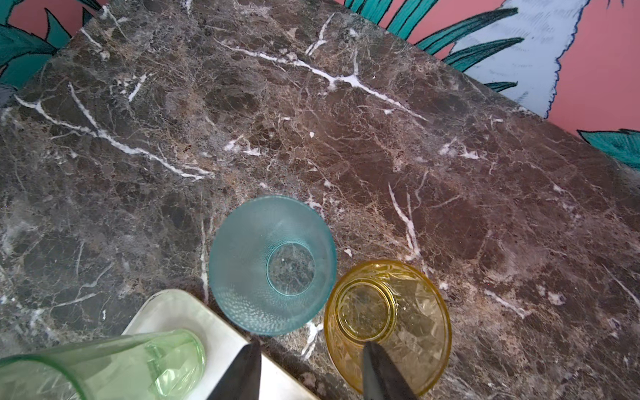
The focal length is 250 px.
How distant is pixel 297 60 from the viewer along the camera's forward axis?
0.33 meters

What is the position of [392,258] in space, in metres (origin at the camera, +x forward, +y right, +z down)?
(0.264, 0.076, 0.059)

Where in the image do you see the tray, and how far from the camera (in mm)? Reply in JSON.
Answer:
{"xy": [188, 312], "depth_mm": 244}

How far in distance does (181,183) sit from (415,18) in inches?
13.43

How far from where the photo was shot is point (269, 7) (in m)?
0.35

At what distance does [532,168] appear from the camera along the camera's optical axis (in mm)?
293

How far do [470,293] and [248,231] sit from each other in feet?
0.76

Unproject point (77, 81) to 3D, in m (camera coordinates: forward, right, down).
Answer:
(0.322, -0.319, -0.145)

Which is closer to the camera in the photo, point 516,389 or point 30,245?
point 516,389

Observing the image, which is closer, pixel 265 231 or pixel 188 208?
pixel 265 231

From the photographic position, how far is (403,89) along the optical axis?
0.32 m

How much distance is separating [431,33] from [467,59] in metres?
0.05

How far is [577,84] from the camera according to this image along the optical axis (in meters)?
0.28

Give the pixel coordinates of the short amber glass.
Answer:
(387, 323)

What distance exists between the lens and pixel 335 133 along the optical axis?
0.996 ft

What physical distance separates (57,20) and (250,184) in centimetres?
39.4

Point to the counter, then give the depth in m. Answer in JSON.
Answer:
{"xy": [341, 140], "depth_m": 0.301}

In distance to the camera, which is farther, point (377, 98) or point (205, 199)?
point (377, 98)

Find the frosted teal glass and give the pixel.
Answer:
(272, 266)

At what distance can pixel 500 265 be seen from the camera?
264mm

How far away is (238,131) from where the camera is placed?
0.996 feet
